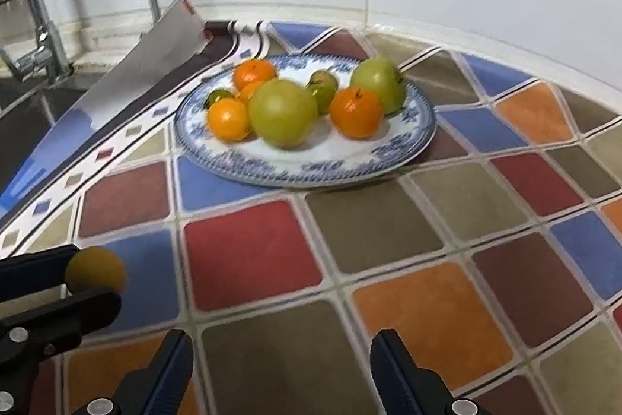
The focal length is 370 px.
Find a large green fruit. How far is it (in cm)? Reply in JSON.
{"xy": [284, 113], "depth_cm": 24.0}
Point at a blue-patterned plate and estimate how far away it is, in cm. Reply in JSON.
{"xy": [327, 159], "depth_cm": 25.0}
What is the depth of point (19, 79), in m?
0.436
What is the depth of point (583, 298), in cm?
16.5
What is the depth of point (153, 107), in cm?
33.7
